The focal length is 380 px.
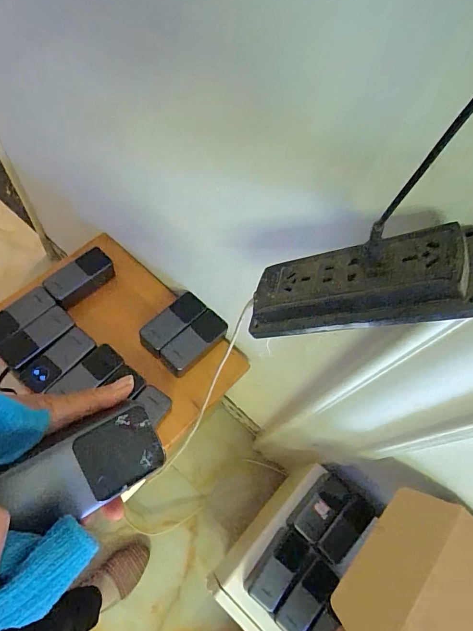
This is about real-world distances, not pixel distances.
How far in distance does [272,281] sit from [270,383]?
23.10 inches

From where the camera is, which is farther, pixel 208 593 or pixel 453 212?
pixel 208 593

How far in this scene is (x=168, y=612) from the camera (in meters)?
0.898

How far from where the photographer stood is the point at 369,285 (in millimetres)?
298

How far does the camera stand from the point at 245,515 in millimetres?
988

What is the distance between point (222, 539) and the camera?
95.6cm

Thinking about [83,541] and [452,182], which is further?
[452,182]

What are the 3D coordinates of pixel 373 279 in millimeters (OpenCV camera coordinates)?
(103, -26, 300)

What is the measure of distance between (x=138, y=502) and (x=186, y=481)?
0.459 ft

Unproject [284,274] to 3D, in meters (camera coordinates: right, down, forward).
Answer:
(0.043, -0.036, 0.355)

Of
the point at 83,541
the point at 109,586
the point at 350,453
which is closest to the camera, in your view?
the point at 83,541

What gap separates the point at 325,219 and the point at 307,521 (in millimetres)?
573

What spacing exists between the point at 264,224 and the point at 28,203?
35.53 inches

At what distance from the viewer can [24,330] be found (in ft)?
2.177

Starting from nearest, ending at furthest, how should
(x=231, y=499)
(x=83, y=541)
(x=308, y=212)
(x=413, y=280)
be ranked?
(x=83, y=541) < (x=413, y=280) < (x=308, y=212) < (x=231, y=499)

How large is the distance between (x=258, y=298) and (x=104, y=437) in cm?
18.3

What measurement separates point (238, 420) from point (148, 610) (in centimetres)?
52.5

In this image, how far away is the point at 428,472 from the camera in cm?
57.6

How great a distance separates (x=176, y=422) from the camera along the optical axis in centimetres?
67.1

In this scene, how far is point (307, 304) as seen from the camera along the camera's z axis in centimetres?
32.5

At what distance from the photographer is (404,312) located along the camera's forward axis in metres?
0.292

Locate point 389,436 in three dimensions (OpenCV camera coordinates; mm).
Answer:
(220, 177, 556)

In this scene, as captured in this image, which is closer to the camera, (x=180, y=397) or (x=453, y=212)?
(x=453, y=212)
